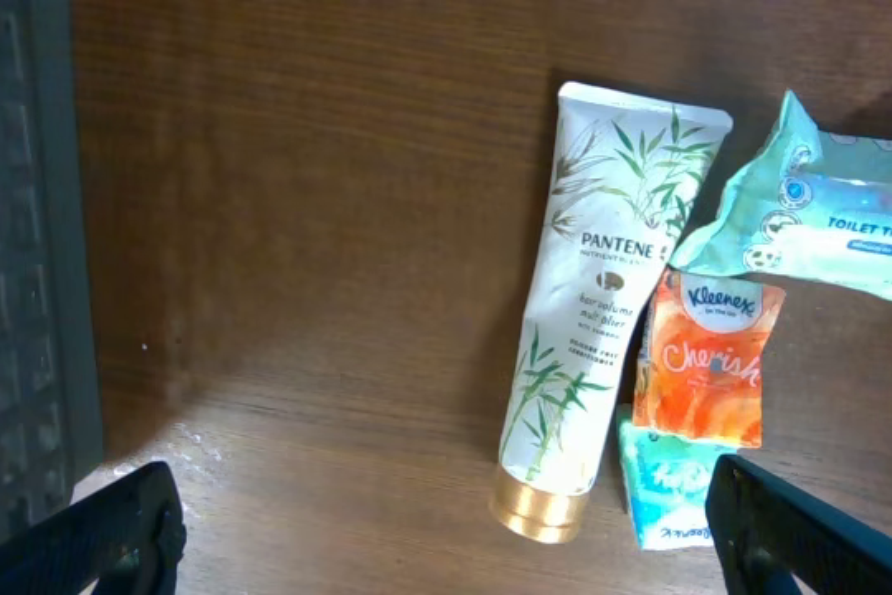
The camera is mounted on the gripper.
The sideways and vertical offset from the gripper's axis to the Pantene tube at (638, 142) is 8.4 cm to the right and 3.0 cm up.
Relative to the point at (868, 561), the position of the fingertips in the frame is higher.
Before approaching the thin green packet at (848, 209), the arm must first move 15.9 cm to the right and 1.2 cm up.
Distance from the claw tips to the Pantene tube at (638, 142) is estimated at 19.2 cm.
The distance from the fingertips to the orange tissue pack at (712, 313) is 18.9 cm.
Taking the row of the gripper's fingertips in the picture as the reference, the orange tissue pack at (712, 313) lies above it.
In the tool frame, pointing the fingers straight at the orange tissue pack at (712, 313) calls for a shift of 11.9 cm to the right and 3.9 cm down.
